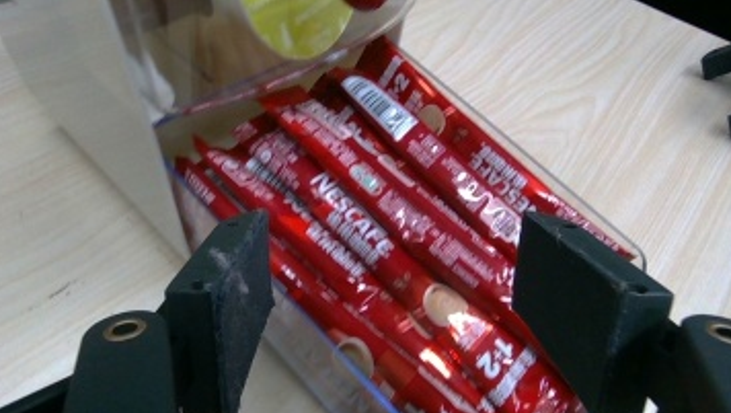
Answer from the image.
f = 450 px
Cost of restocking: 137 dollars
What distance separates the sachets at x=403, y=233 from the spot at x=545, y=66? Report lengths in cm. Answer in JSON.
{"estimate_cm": 28.8}
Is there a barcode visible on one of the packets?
Yes, a barcode can be seen near the end of one of the packets.
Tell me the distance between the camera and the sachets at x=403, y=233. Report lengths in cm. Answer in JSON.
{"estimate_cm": 15.4}
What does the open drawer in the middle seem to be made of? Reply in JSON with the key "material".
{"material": "clear plastic"}
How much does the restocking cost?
The restocking costs 137 dollars.
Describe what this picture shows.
Two dark gripper fingers are positioned over an open clear drawer filled with red Nescafe stick packets on a light wood-grain table.
